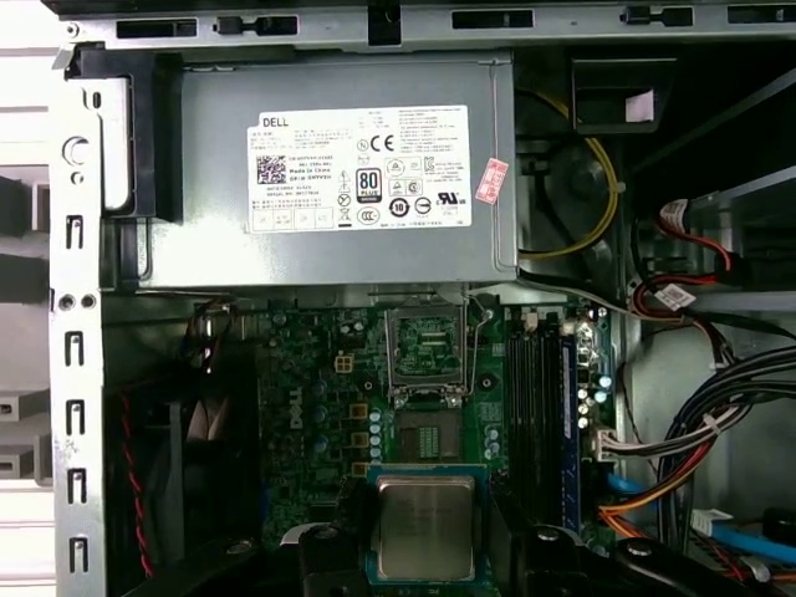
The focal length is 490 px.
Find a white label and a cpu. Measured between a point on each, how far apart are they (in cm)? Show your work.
White label: pixel (335, 168), depth ≈ 17.2 cm
Cpu: pixel (425, 527), depth ≈ 14.7 cm
Gap in the image plane ≈ 11.9 cm
Depth gap = 17.2 − 14.7 = 2.5 cm
Distance = √(gap in the image plane² + depth gap²) = √(11.9² + 2.5²) = 12.2 cm
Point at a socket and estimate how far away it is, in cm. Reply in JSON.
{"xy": [430, 438], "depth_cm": 31.1}
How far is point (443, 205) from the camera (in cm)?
17.2
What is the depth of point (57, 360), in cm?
15.7
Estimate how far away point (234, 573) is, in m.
0.091
